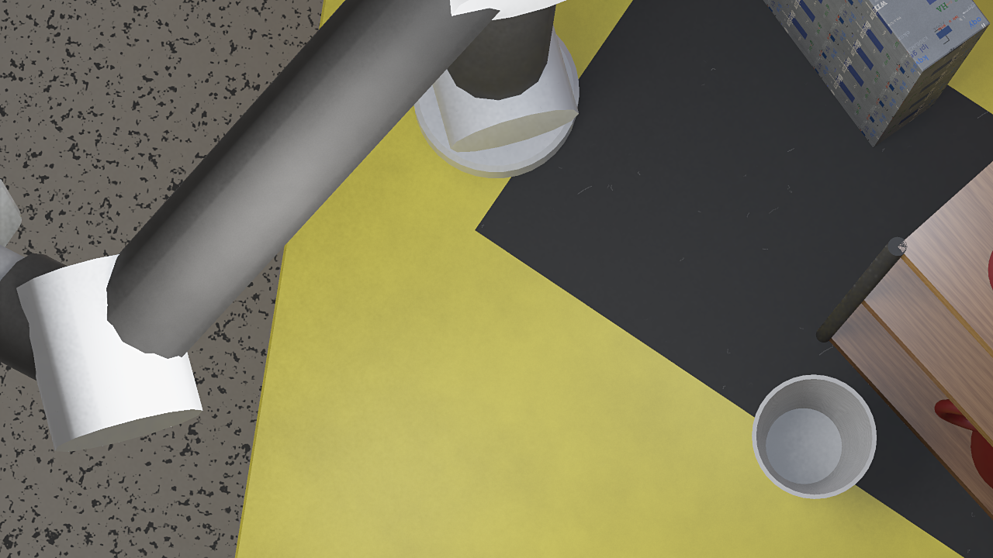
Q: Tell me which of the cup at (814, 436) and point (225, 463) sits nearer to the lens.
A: The cup at (814, 436) is closer.
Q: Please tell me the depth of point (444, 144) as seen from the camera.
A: Approximately 2.27 metres.
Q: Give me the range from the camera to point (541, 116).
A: The depth is 2.16 metres.
